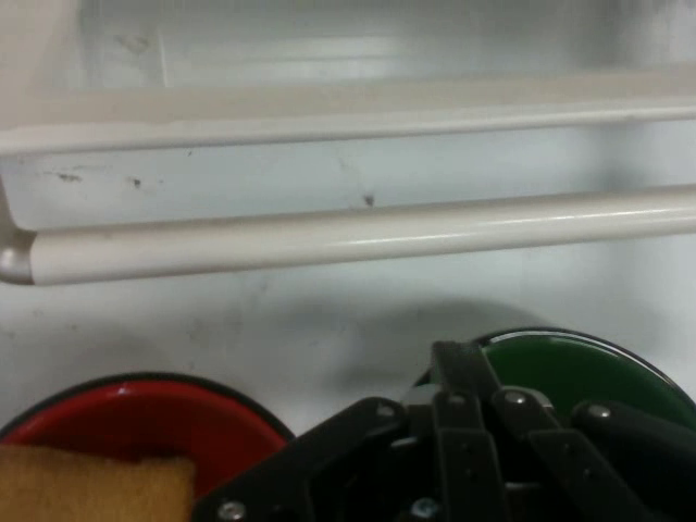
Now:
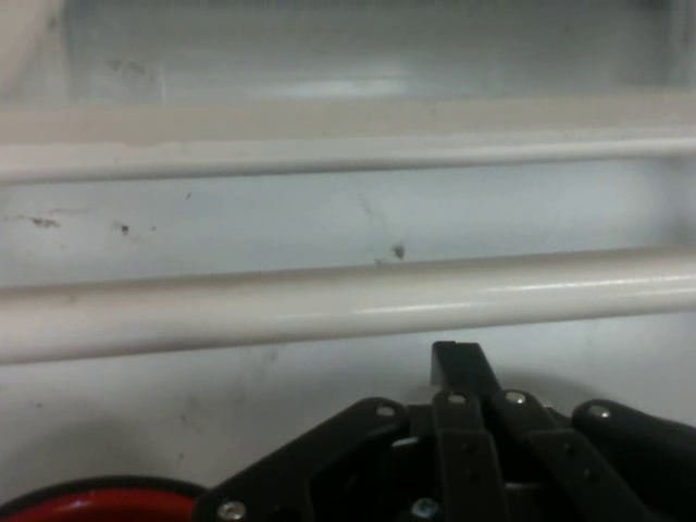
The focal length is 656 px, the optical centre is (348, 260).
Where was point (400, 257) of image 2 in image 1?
[370, 204]
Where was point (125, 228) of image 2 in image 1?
[137, 182]
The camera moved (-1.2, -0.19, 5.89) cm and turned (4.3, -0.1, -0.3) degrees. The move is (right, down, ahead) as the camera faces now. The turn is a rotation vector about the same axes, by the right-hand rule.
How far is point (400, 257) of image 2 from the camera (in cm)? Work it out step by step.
In image 1: (370, 204)
Lens distortion: small
Corrected for the turn = (370, 204) rotated by (-4.3, 0.1, 0.3) degrees = (371, 253)
Disparity in x = 371 - 400 = -29 px
Pixels from centre = 371 - 348 = 23 px
Depth = (focal length * move right - pixels from centre * move ahead) / disparity = (656 * (-1.2) - 23 * 5.89) / (-29) = (-787.2 - 135.47) / (-29) = -922.67 / (-29) = 31.8 cm
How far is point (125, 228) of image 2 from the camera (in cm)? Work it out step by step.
In image 1: (137, 182)
Lens distortion: small
Corrected for the turn = (137, 182) rotated by (-4.3, 0.1, 0.3) degrees = (140, 231)
Disparity in x = 140 - 125 = 15 px
Pixels from centre = 140 - 348 = -208 px
Depth = (focal length * move right - pixels from centre * move ahead) / disparity = (656 * (-1.2) - (-208) * 5.89) / 15 = (-787.2 - (-1225.12)) / 15 = 437.92 / 15 = 29.2 cm
